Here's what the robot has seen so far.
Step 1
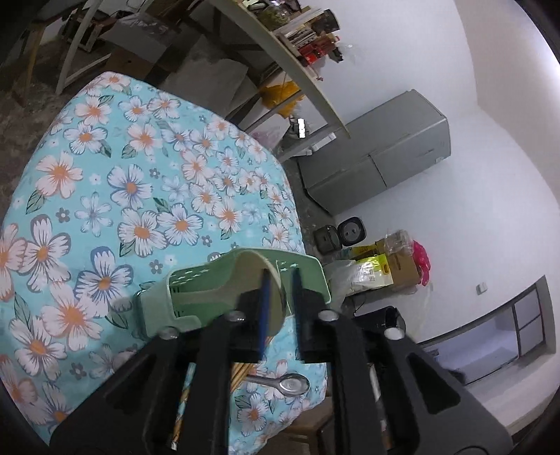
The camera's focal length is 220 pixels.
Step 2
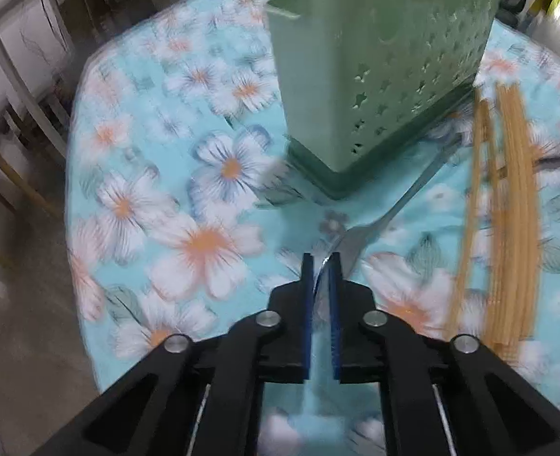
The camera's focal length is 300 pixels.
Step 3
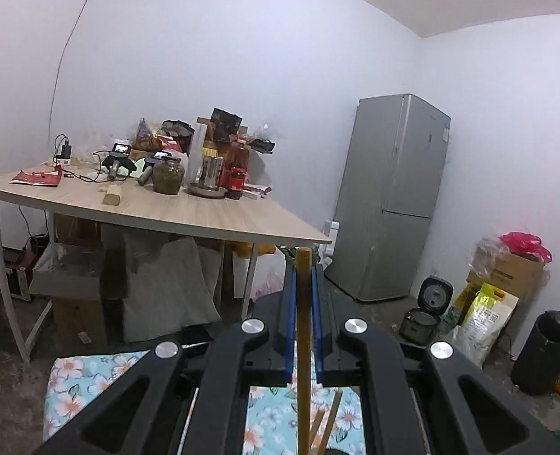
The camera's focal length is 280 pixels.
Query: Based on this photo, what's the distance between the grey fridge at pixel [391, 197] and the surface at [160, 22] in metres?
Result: About 2.18 metres.
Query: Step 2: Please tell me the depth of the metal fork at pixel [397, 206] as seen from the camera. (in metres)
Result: About 0.16 metres.
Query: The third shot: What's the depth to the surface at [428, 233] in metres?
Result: About 2.19 metres.
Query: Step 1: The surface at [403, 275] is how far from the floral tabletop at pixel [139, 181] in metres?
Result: About 1.86 metres.
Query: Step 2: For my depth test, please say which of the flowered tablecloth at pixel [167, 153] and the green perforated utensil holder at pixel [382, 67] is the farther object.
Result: The flowered tablecloth.
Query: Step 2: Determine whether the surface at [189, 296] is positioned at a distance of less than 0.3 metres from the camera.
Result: Yes.
